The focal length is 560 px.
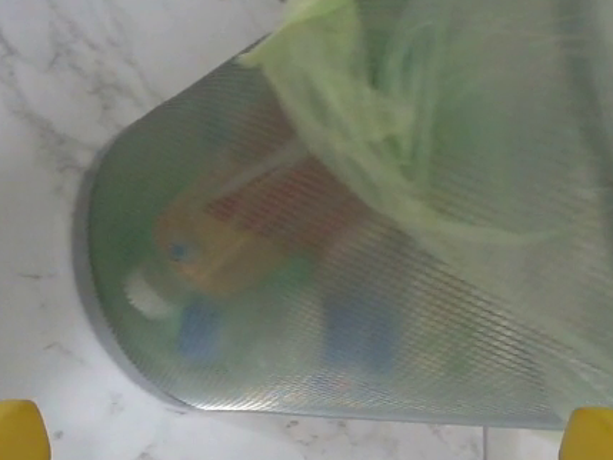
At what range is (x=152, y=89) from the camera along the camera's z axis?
40.3 centimetres

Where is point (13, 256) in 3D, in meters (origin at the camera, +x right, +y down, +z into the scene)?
(-0.157, 0.014, 0.296)

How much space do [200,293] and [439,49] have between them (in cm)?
15.3

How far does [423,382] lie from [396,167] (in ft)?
0.304

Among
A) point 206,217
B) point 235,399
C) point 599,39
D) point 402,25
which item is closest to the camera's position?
point 599,39

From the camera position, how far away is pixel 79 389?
30.9 centimetres

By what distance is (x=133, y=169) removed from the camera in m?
0.307

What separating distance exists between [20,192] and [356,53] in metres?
0.209

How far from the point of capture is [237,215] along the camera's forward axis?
24.4 centimetres

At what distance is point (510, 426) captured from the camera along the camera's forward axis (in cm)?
23.1

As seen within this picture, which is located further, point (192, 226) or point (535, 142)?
point (192, 226)

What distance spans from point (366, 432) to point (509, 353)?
0.379 m

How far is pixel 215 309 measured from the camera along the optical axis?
259 mm

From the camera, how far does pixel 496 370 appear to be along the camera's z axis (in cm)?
19.6

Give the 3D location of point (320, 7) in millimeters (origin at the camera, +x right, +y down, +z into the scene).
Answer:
(5, -82, 212)

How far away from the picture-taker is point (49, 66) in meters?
0.339

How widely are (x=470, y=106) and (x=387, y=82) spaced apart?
0.101ft

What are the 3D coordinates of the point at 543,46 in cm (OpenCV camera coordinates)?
(6.2, -4.8, 14.9)

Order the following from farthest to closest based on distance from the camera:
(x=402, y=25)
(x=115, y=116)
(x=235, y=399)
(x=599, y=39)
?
(x=115, y=116) > (x=235, y=399) > (x=402, y=25) > (x=599, y=39)

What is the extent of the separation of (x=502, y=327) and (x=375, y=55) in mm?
101

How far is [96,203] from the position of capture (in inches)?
12.52

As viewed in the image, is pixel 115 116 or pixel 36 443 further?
pixel 115 116

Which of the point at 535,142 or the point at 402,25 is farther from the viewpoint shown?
the point at 402,25
